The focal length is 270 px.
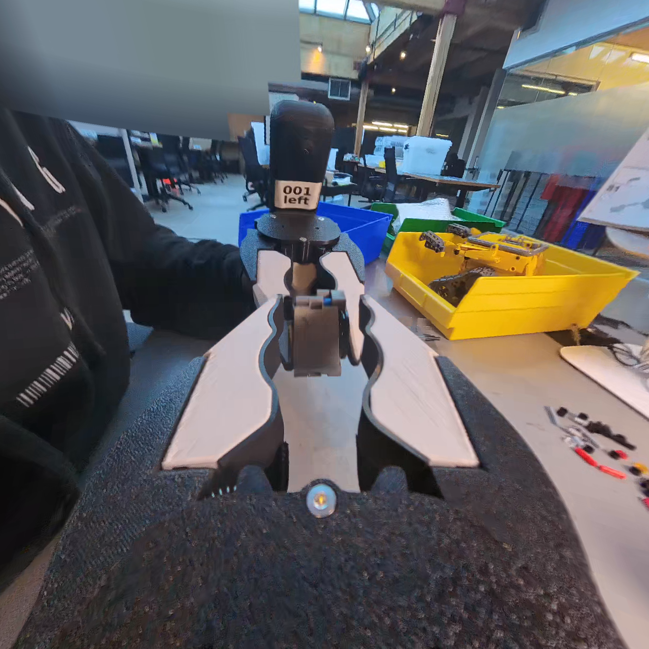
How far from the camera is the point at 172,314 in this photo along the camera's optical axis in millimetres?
347

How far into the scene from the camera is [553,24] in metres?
3.755

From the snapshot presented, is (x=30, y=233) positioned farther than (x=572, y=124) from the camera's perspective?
No

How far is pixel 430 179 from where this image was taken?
10.256 ft

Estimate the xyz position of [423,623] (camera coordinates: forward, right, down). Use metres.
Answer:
(0.038, 0.014, 0.042)

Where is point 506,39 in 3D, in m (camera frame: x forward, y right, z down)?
(4.556, 3.045, -4.776)

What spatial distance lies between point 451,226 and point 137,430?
1.867ft

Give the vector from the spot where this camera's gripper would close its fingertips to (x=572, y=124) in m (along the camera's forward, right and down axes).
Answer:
(3.592, 3.414, -2.730)

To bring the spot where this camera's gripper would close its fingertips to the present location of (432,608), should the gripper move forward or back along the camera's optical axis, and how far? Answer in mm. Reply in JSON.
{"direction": "back", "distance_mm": 113}

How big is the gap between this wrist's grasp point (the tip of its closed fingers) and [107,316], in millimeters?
204

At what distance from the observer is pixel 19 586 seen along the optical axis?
148 millimetres

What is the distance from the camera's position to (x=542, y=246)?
16.28 inches

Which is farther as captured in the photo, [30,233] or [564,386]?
[564,386]

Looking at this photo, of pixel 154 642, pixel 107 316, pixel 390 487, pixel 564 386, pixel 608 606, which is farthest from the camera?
pixel 564 386

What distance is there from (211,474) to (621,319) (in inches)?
27.35

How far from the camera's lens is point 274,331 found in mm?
105

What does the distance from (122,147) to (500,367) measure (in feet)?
11.169

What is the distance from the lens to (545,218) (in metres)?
4.273

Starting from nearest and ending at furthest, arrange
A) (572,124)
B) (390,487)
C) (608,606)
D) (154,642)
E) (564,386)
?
1. (154,642)
2. (390,487)
3. (608,606)
4. (564,386)
5. (572,124)

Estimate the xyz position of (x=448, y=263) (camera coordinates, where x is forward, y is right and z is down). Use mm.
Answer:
(534, 243, -120)

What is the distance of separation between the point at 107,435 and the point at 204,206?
15.334 feet

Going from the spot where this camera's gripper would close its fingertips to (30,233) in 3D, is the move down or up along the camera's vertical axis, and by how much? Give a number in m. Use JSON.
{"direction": "up", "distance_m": 0.043}

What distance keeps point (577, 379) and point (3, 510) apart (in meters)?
0.523

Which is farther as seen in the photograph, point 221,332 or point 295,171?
point 221,332

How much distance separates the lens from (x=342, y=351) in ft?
0.533

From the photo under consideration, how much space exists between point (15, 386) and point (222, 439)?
0.555ft

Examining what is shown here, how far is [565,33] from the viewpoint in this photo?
3.625 metres
